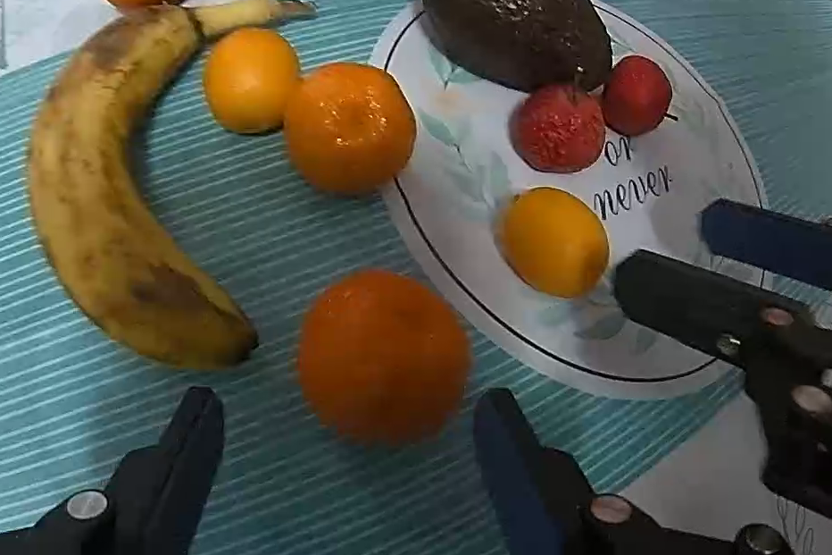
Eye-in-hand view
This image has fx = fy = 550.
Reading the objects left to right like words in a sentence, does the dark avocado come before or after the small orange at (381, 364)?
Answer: after
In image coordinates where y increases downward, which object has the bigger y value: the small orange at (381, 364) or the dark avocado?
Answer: the small orange
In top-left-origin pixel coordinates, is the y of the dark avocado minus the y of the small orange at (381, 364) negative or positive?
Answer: negative
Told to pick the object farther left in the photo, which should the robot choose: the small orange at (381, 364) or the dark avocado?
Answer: the small orange
